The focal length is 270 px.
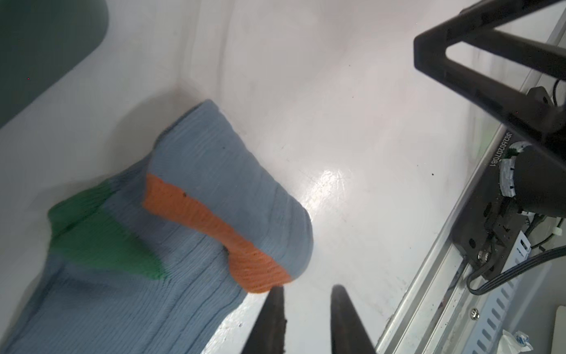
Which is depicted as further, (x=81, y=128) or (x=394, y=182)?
(x=394, y=182)

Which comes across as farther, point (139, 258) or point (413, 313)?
point (413, 313)

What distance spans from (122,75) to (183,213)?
0.08 metres

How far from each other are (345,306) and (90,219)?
0.445 ft

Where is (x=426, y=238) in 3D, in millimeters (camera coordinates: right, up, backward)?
(127, -50, -238)

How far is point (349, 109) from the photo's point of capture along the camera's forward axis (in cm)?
20.4

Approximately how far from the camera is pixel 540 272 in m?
0.29

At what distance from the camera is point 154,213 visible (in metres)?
0.15

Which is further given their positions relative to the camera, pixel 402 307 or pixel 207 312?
pixel 402 307

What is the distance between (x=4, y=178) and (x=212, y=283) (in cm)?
11.3

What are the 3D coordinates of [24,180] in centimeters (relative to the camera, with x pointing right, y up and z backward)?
(-12.6, 0.0, -14.9)

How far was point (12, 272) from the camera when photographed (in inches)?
5.98

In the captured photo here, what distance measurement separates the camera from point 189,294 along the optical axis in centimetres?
17.4

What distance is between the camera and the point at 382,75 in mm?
211

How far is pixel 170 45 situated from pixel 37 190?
0.10 meters

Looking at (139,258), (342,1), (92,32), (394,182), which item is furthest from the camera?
(394,182)

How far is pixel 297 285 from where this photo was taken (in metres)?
0.20

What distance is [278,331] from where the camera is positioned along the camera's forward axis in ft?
0.27

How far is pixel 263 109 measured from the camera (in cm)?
18.3

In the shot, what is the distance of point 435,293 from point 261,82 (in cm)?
22.7

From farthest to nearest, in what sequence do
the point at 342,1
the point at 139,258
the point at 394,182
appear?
the point at 394,182, the point at 342,1, the point at 139,258

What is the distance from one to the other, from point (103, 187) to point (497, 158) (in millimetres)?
325

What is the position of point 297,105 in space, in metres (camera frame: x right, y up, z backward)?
(0.011, 0.048, -0.190)
